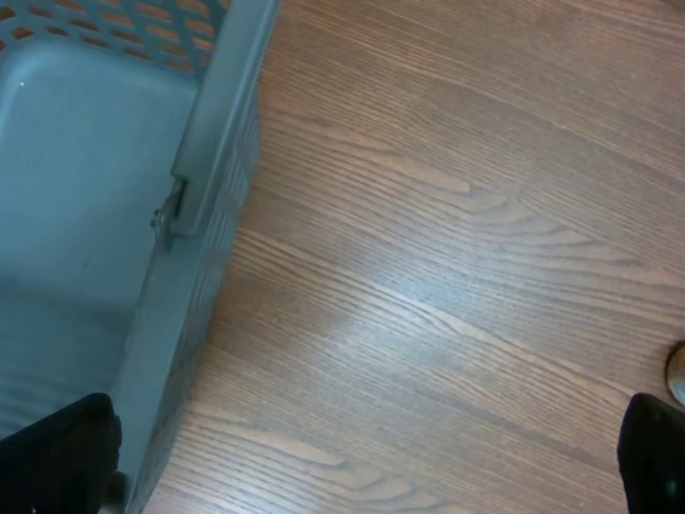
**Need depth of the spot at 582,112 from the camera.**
453 millimeters.

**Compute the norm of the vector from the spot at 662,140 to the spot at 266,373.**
451 millimeters.

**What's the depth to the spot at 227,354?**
425 millimeters.

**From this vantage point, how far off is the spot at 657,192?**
453 millimeters.

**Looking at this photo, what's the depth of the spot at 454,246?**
440 millimeters.

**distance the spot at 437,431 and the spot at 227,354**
208 millimeters.

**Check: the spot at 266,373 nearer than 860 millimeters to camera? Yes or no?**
Yes.

